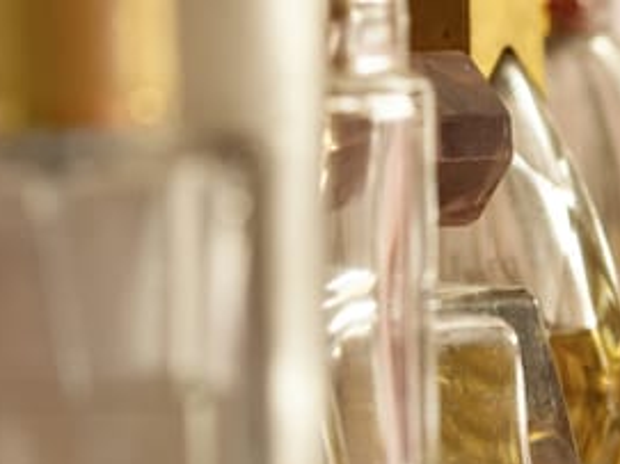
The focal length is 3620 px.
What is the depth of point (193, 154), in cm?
43.9
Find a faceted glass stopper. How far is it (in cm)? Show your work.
Location: (465, 136)
Endpoints: (456, 53), (477, 218)
Apparent span = √((477 - 456)² + (218 - 53)²) = 166 px
True span ≈ 2.5 cm
Distance from the camera = focal length · true span / apparent span = 3620 · 2.5 / 166 = 54.5 cm
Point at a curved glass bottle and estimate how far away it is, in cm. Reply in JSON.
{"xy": [557, 275], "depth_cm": 58.5}
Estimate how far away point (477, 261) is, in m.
0.57
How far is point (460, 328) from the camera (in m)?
0.54
